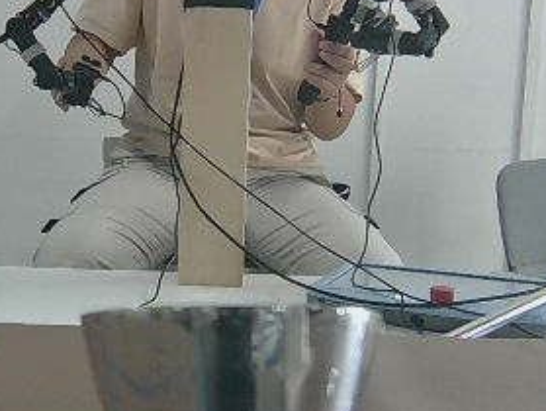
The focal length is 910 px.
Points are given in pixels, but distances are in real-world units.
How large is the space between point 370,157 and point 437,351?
1982mm

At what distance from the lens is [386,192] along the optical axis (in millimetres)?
2667

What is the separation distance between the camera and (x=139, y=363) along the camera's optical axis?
12.4 cm

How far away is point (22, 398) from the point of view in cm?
52.9

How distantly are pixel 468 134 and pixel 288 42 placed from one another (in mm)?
1004

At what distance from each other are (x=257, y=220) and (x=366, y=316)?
1.515 m

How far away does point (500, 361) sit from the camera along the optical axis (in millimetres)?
670

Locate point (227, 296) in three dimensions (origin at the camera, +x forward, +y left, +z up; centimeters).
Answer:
(123.5, 6.1, -12.3)

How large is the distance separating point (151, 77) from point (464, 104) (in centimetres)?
122.9

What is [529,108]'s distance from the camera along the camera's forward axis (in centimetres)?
268.3

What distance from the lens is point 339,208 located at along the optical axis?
1633 mm

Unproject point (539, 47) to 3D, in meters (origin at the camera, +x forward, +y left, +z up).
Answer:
(2.671, -0.744, 0.445)

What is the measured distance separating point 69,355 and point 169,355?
517 mm

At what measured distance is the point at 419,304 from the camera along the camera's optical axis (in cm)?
112.5

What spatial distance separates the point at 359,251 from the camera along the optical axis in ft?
5.028

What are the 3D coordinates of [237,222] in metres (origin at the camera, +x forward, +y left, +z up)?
(1.284, 0.050, -0.023)

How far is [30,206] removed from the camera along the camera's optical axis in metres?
2.512
